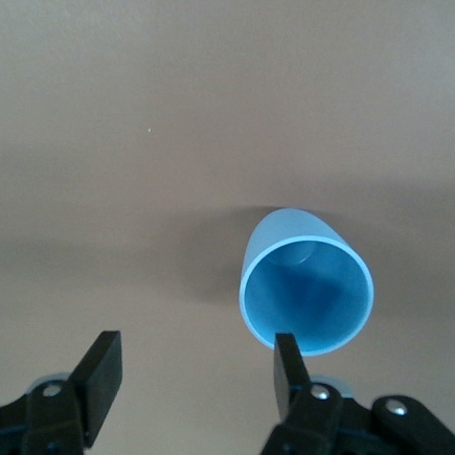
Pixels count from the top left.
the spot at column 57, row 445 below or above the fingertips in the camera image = Below.
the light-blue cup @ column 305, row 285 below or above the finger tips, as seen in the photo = Above.
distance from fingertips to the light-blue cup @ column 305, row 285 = 16.3 cm.
